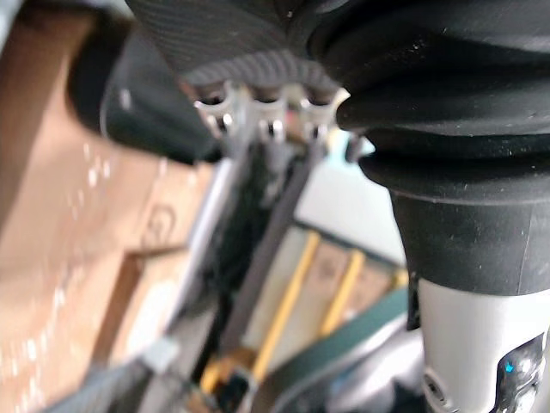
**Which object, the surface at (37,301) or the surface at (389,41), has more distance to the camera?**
The surface at (37,301)

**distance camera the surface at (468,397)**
7.8cm

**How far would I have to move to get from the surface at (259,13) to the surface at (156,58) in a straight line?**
26.4cm

